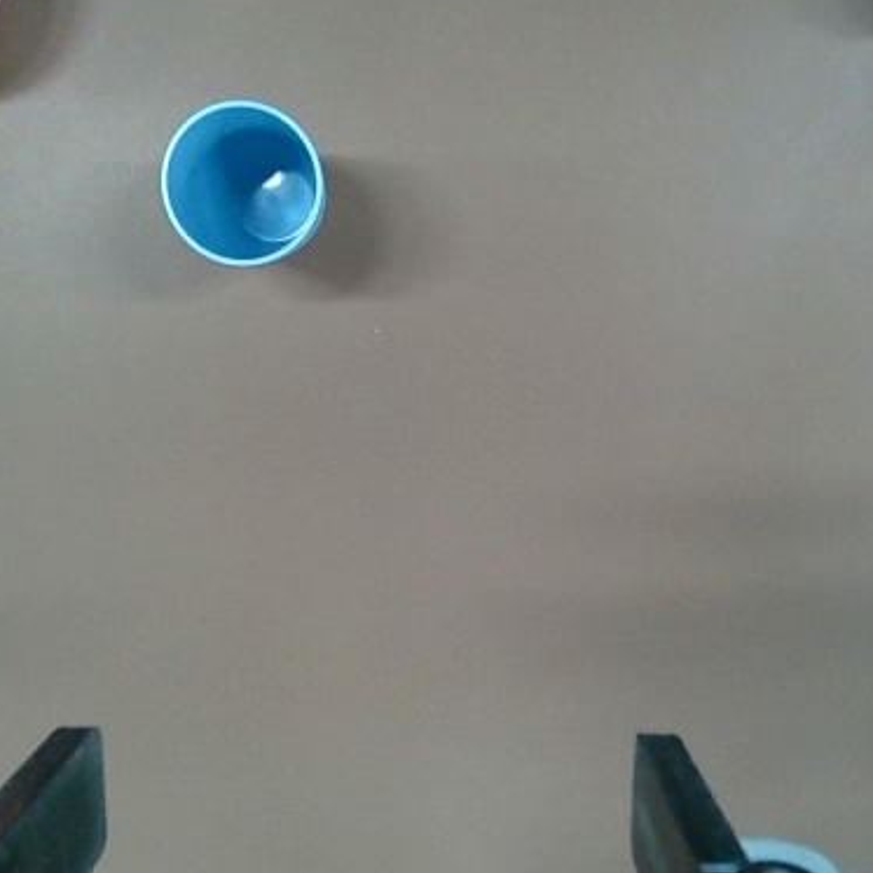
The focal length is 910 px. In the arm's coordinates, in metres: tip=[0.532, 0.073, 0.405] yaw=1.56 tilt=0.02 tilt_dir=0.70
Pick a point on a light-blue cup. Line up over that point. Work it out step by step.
Light-blue cup: at (239, 172)
Going straight down, the gripper lands at: (406, 440)
Offset right in the picture: about -0.092 m
Offset up in the picture: about 0.161 m
Picture right, in the arm's axes = (cos(yaw), sin(yaw)) = (cos(1.56), sin(1.56)) = (0.011, 1.000)
Picture up, in the arm's axes = (-sin(yaw), cos(yaw)) = (-1.000, 0.011)
Move = offset right * picture right + offset up * picture up = -0.092 * (0.011, 1.000) + 0.161 * (-1.000, 0.011) = (-0.162, -0.090) m
New position = tip + move = (0.532, 0.073) + (-0.162, -0.090) = (0.370, -0.017) m
Distance to move = sqrt((-0.162)^2 + (-0.090)^2) = 0.185 m
Lined up already (within 0.02 m)? 0.185 >= 0.02, so no
